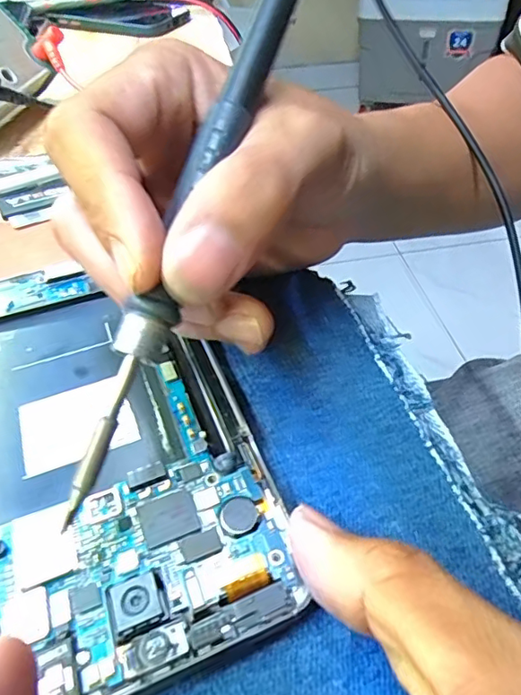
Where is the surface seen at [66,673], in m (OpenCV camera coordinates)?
(-0.039, 0.064, 0.116)

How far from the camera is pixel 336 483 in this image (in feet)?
0.492

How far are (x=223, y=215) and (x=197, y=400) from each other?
0.065 metres

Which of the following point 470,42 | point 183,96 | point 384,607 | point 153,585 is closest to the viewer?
point 384,607

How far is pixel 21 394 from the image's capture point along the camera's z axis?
0.172 metres

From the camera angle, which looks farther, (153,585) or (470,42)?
(470,42)

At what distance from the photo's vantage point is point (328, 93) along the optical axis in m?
2.257

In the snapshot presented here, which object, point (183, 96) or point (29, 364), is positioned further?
point (29, 364)

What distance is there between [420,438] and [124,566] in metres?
0.085

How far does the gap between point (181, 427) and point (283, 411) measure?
0.103 ft

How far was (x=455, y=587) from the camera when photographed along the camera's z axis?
10.3 cm

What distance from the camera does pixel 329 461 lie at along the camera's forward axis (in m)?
0.155

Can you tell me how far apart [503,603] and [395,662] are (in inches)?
1.63

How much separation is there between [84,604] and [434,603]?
7.5 cm

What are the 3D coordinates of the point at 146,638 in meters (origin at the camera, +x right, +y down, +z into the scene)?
(-0.024, 0.060, 0.121)

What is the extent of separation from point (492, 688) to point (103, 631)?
0.078 m

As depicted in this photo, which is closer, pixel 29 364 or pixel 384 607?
pixel 384 607

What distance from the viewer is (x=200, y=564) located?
130mm

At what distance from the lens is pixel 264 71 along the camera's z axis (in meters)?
0.147

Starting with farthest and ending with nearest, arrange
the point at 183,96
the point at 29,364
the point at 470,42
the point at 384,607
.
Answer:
1. the point at 470,42
2. the point at 29,364
3. the point at 183,96
4. the point at 384,607

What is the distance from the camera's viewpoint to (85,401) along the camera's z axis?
169mm

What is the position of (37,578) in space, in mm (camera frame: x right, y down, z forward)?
(-50, 51, 129)

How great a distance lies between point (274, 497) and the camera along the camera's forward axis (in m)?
0.144
